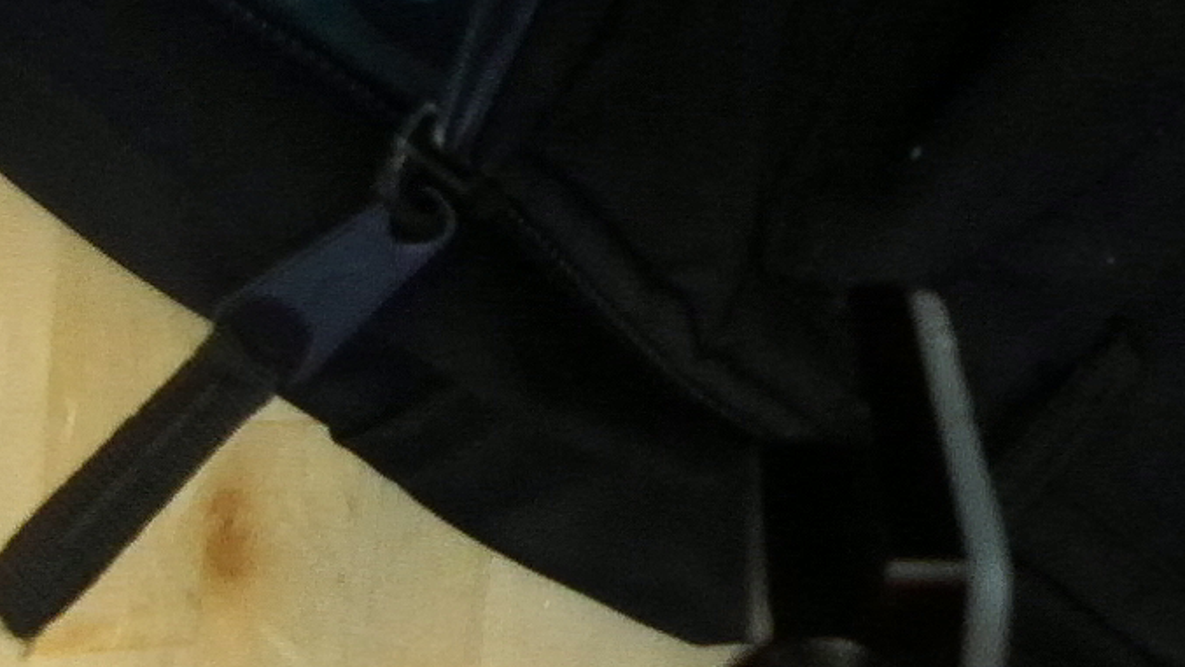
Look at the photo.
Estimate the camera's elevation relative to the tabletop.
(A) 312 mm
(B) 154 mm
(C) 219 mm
A
